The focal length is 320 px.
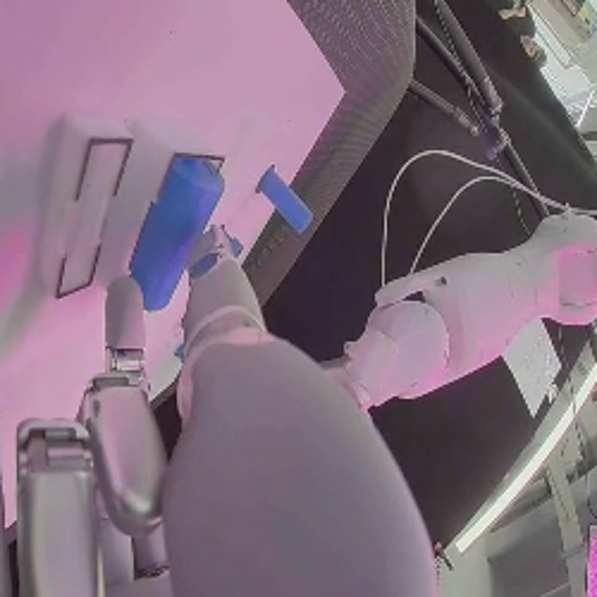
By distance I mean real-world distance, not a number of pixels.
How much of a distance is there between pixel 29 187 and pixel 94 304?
8.2 centimetres

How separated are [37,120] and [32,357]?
0.099 m

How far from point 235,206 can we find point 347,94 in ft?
0.577

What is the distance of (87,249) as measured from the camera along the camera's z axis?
0.339 ft

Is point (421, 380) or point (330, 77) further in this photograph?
point (421, 380)

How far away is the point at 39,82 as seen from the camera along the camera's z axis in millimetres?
62

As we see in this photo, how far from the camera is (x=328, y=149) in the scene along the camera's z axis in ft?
1.288

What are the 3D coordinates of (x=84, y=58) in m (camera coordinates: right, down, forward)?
(-0.054, -0.060, 0.072)

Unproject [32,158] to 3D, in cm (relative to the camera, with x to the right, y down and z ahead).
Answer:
(-7.4, -3.9, 7.2)

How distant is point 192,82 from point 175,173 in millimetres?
36

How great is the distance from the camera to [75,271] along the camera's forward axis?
103 mm

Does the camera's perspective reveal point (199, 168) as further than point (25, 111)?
Yes

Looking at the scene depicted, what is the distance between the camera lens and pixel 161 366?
0.332 meters

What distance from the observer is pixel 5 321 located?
0.090 metres

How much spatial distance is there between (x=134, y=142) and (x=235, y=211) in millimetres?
147

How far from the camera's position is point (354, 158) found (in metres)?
0.586

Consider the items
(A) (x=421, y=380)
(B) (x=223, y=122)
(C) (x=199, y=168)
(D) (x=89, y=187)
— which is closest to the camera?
(D) (x=89, y=187)

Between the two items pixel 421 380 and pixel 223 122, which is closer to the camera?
pixel 223 122

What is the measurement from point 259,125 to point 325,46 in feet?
0.258

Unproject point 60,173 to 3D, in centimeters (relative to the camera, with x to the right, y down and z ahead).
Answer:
(-7.1, -3.6, 8.1)

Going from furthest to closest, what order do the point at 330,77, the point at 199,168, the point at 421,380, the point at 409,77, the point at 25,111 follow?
the point at 409,77, the point at 421,380, the point at 330,77, the point at 199,168, the point at 25,111

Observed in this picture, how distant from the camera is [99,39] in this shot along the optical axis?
72 mm

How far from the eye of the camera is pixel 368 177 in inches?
29.60
